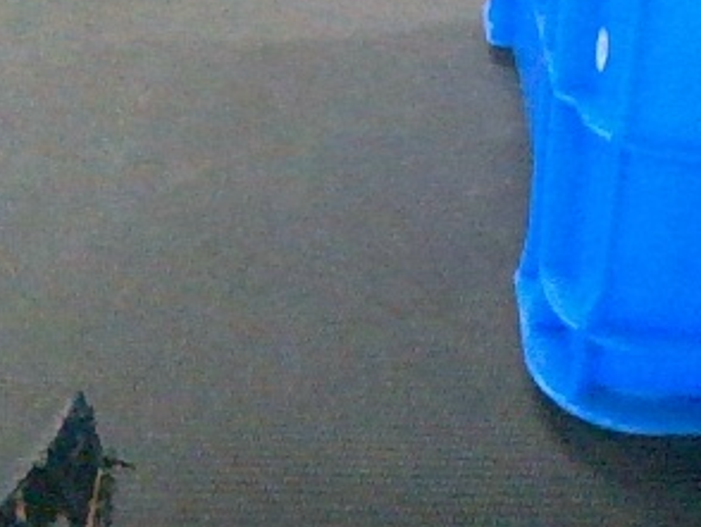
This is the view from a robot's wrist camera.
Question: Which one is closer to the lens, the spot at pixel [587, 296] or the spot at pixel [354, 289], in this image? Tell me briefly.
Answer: It looks like the spot at pixel [587, 296] is nearer.

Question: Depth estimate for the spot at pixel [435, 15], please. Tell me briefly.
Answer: Somewhere near 55.0 centimeters.

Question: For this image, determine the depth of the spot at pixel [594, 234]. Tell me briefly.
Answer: It's 24.3 centimeters away.

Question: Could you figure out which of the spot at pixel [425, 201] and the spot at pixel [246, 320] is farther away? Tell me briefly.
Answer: It's the spot at pixel [425, 201].

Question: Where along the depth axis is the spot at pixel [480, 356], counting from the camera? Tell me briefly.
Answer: The spot at pixel [480, 356] sits about 30.1 centimeters away.

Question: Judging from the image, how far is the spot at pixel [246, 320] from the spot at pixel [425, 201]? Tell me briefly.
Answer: Somewhere around 9.5 centimeters.

